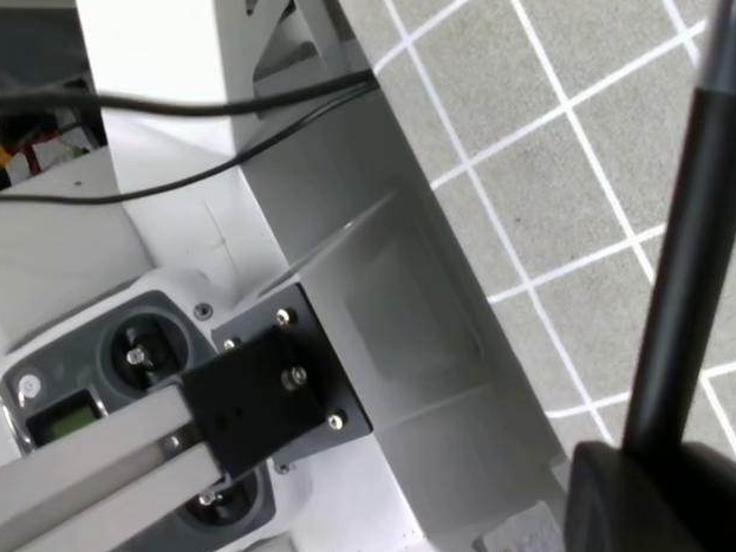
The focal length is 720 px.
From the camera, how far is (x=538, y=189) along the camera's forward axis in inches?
12.01

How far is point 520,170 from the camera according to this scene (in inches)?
12.12

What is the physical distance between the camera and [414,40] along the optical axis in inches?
12.79

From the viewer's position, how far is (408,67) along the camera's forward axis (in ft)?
1.078

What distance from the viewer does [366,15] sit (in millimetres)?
337
